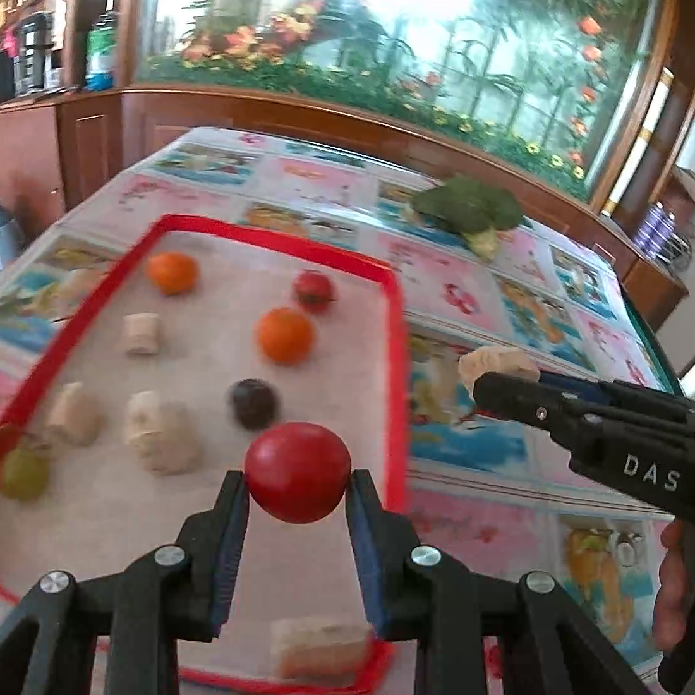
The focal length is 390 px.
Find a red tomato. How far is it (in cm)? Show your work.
Position in the image: (299, 464)
Endpoints: (245, 454), (345, 487)
Apparent span = √((345 − 245)² + (487 − 454)²) = 105 px
Real span ≈ 3.1 cm
Distance = focal length × real span ÷ apparent span = 390 × 3.1 ÷ 105 = 11.5 cm
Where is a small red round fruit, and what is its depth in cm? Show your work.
Position in the image: (313, 289)
Endpoints: (298, 275), (328, 305)
Apparent span = √((328 − 298)² + (305 − 275)²) = 42 px
Real span ≈ 3.1 cm
Distance = focal length × real span ÷ apparent span = 390 × 3.1 ÷ 42 = 28.8 cm
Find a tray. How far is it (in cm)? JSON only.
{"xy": [7, 543], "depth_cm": 13.9}
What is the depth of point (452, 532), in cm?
19.6
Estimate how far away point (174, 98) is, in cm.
100.0
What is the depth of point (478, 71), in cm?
87.5
